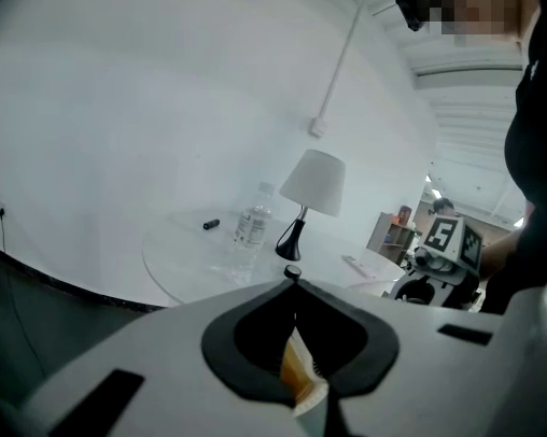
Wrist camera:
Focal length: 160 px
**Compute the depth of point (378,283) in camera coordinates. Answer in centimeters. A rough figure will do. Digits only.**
56

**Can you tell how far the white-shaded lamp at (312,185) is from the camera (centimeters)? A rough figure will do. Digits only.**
45

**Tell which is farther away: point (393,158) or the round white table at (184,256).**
point (393,158)

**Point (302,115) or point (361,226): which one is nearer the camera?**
point (302,115)

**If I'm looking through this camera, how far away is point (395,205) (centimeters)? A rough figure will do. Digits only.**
145

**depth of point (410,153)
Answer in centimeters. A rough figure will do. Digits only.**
130

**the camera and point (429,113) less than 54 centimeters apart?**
No.

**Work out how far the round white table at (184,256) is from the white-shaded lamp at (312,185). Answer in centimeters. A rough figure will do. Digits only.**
39

